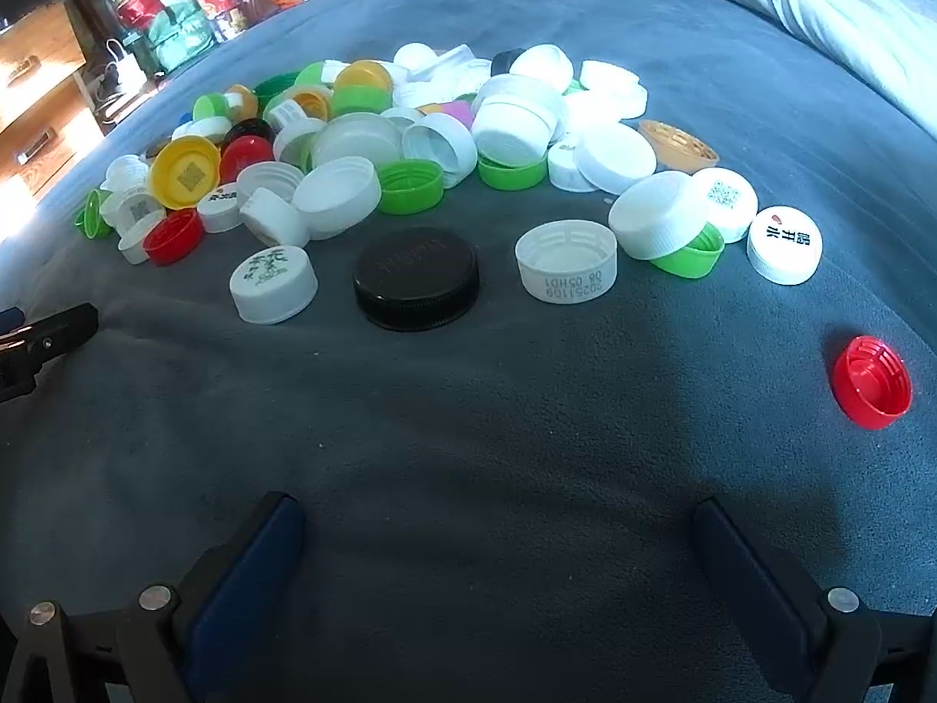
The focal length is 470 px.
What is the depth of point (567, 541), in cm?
10.4
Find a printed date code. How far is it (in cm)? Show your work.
Pixel: (573, 284)
Endpoints: (545, 290), (603, 283)
Apparent size = sqrt((603 - 545)^2 + (290 - 283)^2) = 58 px
Real size: about 1.8 cm
Depth = focal length * real size / apparent size = 470 * 1.8 / 58 = 14.6 cm
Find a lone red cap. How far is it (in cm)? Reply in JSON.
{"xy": [873, 382], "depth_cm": 12.1}
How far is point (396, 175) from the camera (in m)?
0.176
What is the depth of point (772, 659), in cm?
6.2
